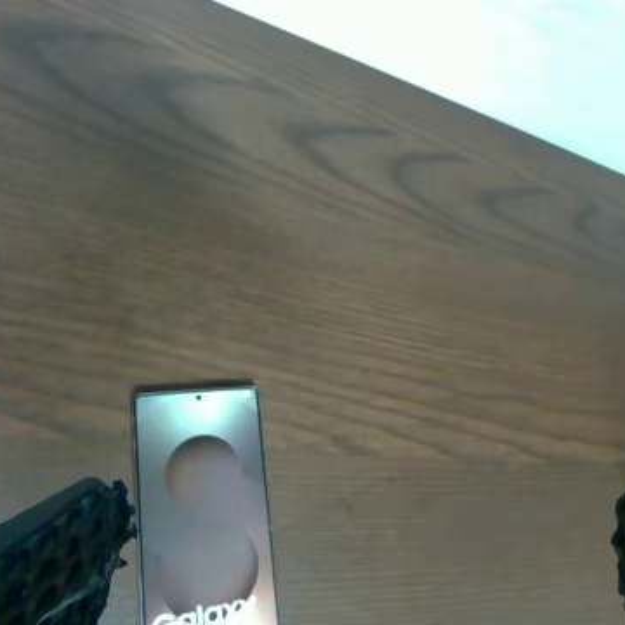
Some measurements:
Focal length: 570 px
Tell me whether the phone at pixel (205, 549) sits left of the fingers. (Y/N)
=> Y
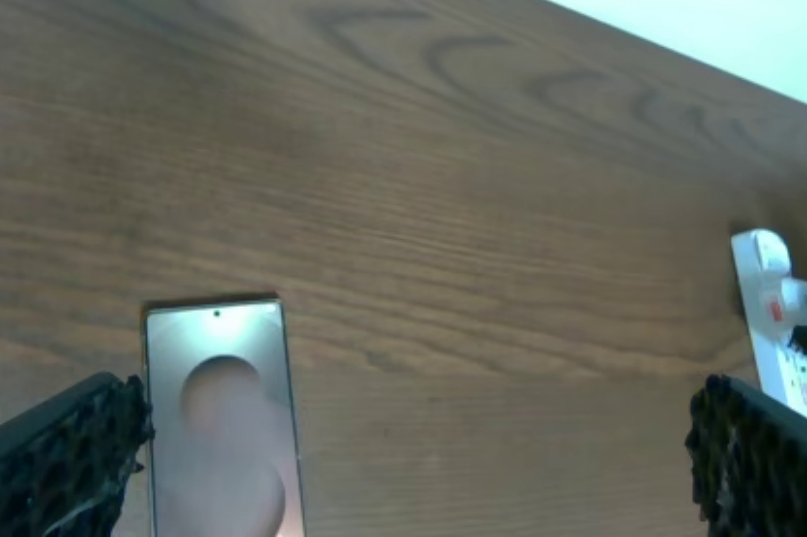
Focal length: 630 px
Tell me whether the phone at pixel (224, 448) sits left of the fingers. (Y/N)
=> Y
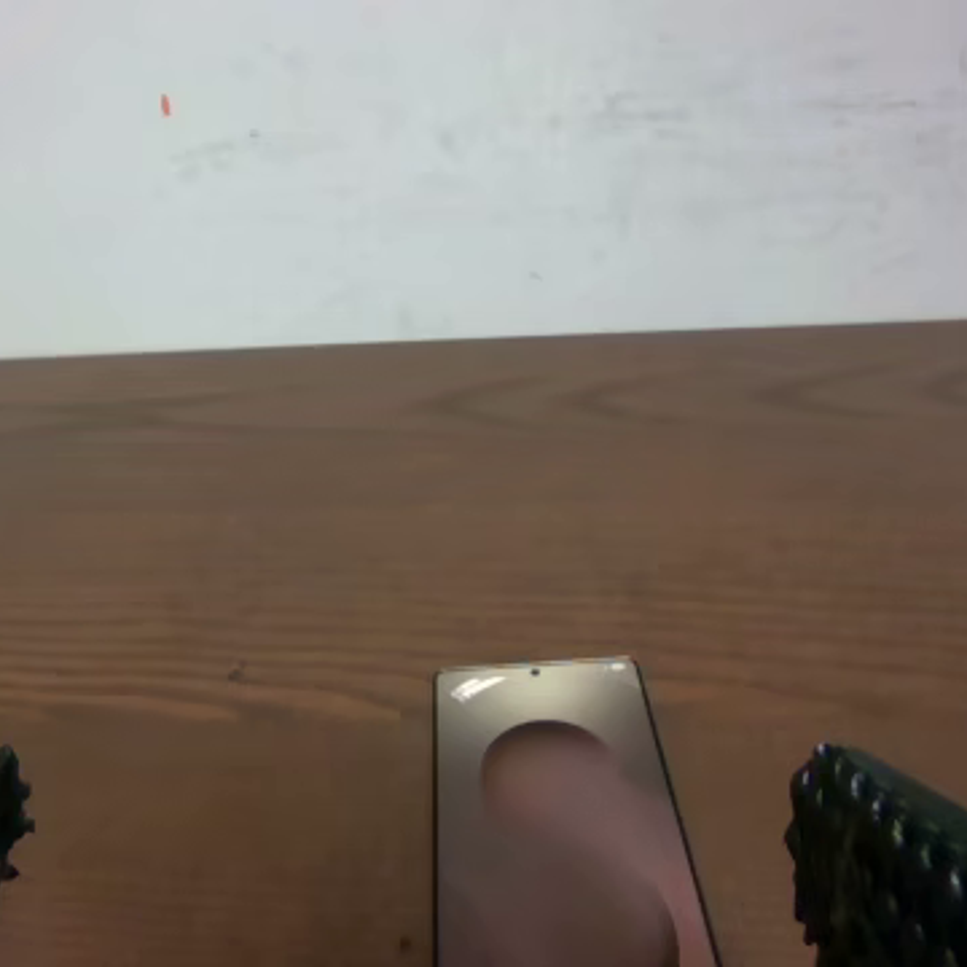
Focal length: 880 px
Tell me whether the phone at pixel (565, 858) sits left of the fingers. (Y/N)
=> N
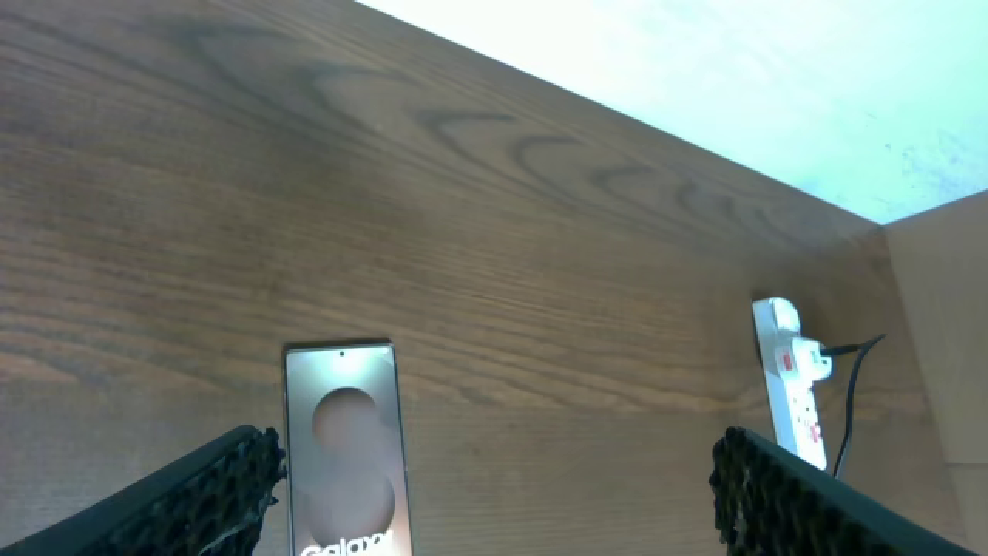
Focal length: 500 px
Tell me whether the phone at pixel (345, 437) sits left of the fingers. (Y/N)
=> Y
